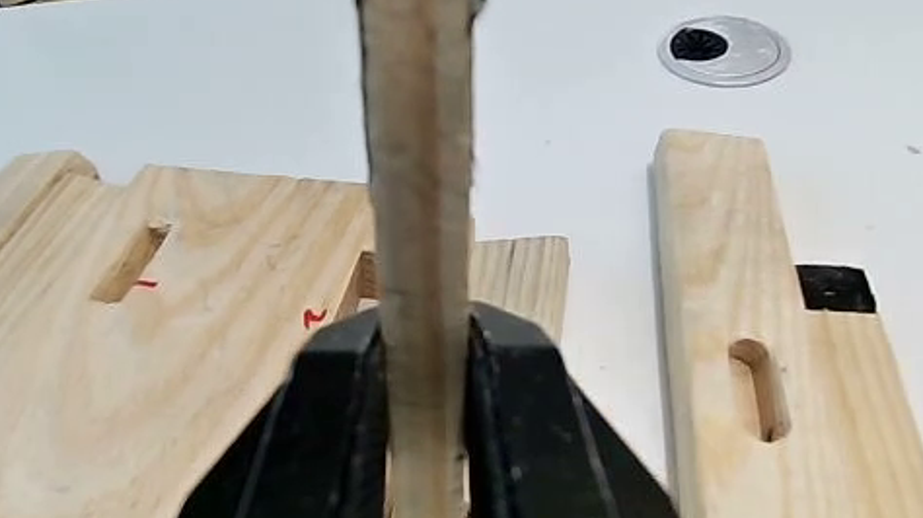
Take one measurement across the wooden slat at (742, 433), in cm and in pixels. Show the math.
Actual size ≈ 3.9 cm
Edges: (675, 449), (828, 413)
Apparent size = √((828 − 675)² + (449 − 413)²) = 157 px
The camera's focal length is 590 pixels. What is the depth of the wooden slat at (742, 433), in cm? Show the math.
Distance from the camera = focal length × actual size / apparent size = 590 × 3.9 / 157 = 14.7 cm
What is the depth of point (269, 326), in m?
0.185
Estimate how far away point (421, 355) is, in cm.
8.1
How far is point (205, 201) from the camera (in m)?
0.225
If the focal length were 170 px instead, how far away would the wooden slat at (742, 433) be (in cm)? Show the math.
Distance from the camera = focal length × actual size / apparent size = 170 × 3.9 / 157 = 4.2 cm
